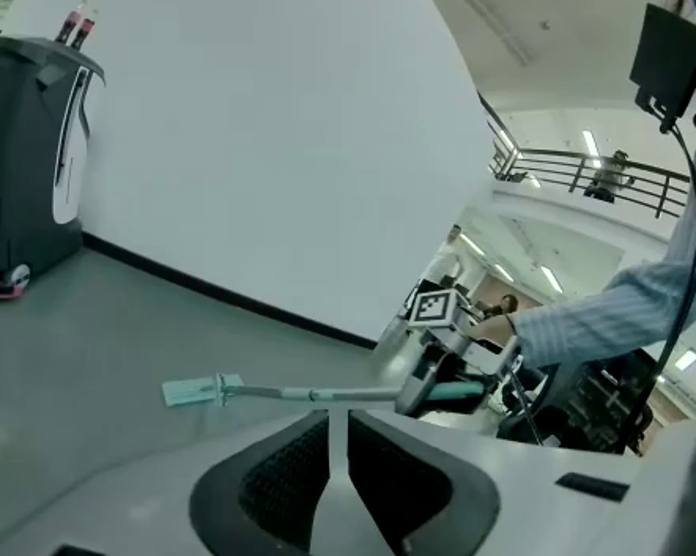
- camera to pixel (309, 249) distance pls
[m]
= 1.54
- camera to the mop at pixel (203, 391) distance pls
[m]
= 0.83
- camera to pixel (162, 323) distance pls
[m]
= 1.00
- camera to pixel (265, 216) distance pls
[m]
= 1.37
- camera to pixel (265, 172) distance pls
[m]
= 1.26
- camera to pixel (518, 203) distance pls
[m]
= 3.26
- Report the point-to-point distance between the mop at pixel (203, 391) and pixel (460, 174). [m]
= 2.11
- Which object lies further away from the lens, pixel (460, 174) or pixel (515, 175)?
= pixel (515, 175)
